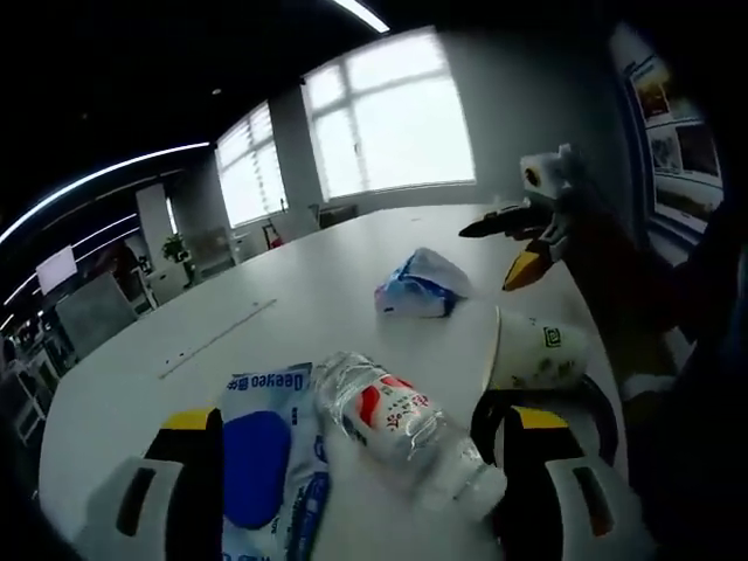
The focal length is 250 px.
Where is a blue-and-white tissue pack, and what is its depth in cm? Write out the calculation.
Pixel: (427, 285)
Endpoints: (398, 267), (444, 316)
Apparent size = √((444 - 398)² + (316 - 267)²) = 67 px
Actual size ≈ 9.8 cm
Distance = focal length × actual size / apparent size = 250 × 9.8 / 67 = 36.6 cm
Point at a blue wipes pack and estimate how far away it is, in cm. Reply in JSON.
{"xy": [276, 478], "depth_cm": 13.7}
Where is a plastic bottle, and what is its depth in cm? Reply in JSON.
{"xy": [403, 429], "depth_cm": 12.5}
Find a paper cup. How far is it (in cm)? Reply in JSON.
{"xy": [541, 355], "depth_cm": 14.4}
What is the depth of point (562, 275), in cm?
36.8
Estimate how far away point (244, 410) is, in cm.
19.7
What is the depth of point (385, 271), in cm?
54.2
